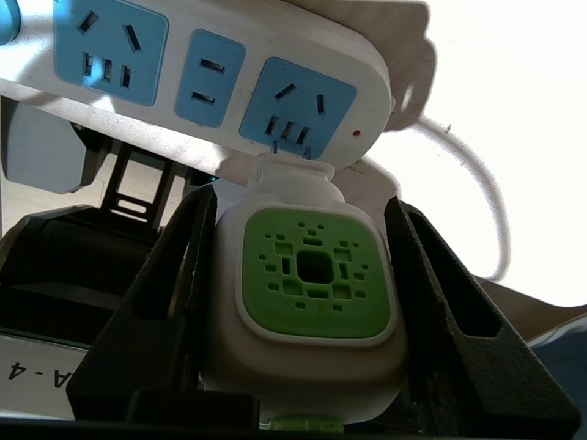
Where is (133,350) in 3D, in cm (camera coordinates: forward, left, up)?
(6.4, 2.7, -2.2)

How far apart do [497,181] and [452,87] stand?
0.065 m

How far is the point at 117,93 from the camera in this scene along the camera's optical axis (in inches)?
5.90

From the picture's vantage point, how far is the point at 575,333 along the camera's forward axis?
0.986m

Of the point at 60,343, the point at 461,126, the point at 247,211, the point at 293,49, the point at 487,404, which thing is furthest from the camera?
the point at 60,343

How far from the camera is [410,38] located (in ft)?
0.541

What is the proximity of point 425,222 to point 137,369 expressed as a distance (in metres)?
0.074

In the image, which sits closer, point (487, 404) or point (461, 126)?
point (487, 404)

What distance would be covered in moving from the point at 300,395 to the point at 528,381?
1.53 inches

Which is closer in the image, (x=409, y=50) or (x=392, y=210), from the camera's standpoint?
(x=392, y=210)

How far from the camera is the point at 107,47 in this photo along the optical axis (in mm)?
137

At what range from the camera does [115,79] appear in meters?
0.146

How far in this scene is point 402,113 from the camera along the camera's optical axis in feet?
0.622

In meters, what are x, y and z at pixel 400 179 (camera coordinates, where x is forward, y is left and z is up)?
(0.217, -0.057, 0.022)

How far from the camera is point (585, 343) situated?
37.37 inches

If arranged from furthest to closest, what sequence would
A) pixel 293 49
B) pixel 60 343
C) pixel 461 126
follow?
pixel 60 343 > pixel 461 126 > pixel 293 49

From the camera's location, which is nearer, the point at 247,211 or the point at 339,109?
the point at 247,211

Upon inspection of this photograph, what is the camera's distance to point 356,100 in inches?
6.02

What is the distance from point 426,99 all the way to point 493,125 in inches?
1.46

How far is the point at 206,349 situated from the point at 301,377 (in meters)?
0.020

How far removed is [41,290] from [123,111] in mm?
242

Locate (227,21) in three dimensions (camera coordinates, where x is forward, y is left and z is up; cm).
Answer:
(13.2, 2.2, 6.7)

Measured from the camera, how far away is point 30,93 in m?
0.173
